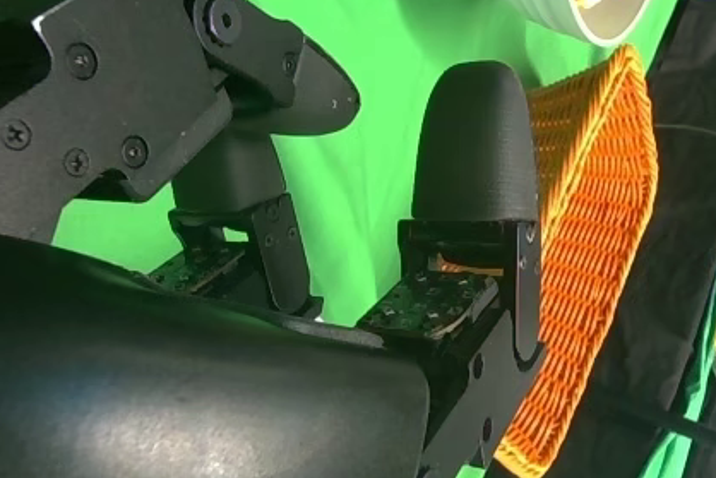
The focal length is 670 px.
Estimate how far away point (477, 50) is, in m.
0.45
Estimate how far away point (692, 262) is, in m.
1.01
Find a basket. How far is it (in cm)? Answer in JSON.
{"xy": [591, 119], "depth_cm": 42.7}
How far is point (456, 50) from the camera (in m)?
0.43
